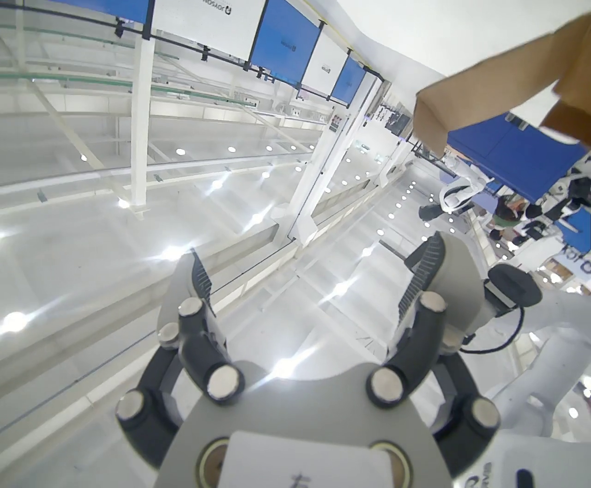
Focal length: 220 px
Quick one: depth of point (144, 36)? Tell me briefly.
Depth: 2.20m.
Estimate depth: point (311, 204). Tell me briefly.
Roughly 5.82m.
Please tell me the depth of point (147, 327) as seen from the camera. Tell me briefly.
Approximately 3.58m.
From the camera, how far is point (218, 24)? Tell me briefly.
Depth: 2.62m.
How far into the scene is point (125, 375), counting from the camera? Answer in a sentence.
It's about 3.05m away.
